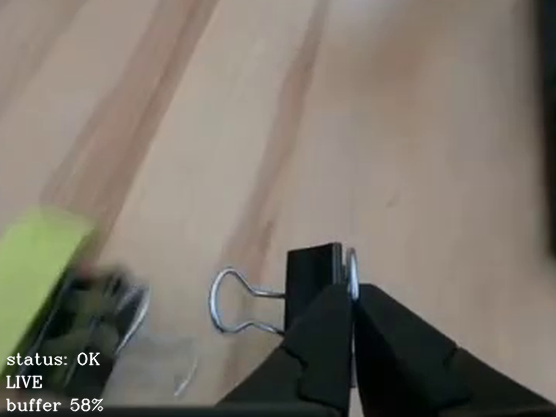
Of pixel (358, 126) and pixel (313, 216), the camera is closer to pixel (313, 216).
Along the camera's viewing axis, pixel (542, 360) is 162 mm out.
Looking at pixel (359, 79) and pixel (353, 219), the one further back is pixel (359, 79).
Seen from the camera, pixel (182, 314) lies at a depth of 144 mm.
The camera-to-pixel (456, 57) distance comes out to 239 mm.
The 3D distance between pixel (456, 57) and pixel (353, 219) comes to 117 mm.
